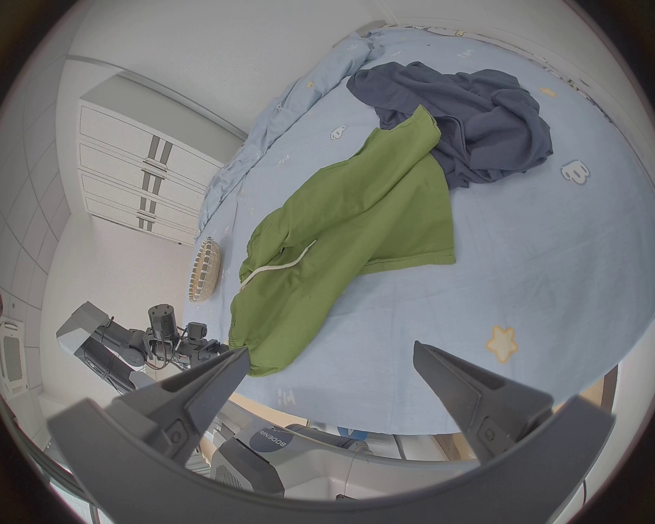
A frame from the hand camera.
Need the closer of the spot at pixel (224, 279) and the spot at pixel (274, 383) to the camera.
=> the spot at pixel (274, 383)
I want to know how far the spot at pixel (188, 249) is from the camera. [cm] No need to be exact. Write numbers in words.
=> two hundred nineteen centimetres
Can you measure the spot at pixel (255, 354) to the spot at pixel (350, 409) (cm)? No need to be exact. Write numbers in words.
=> twenty centimetres
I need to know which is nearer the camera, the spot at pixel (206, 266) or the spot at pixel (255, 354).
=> the spot at pixel (255, 354)
